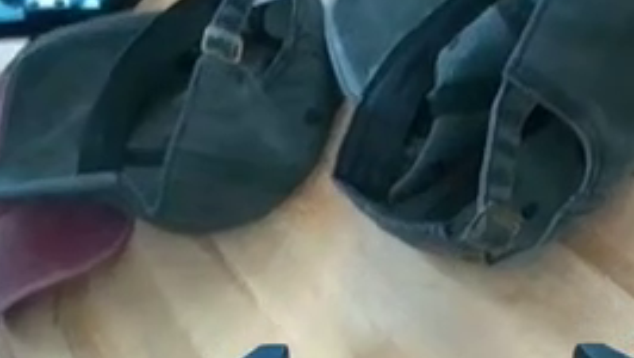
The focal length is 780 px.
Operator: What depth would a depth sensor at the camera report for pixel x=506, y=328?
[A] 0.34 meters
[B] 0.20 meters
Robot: [A]
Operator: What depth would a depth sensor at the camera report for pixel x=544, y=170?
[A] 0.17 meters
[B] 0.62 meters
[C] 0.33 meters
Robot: [C]
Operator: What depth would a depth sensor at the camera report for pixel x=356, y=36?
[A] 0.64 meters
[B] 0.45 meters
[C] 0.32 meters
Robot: [B]
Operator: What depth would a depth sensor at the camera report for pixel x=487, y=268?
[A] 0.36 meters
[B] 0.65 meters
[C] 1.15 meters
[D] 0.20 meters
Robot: [A]
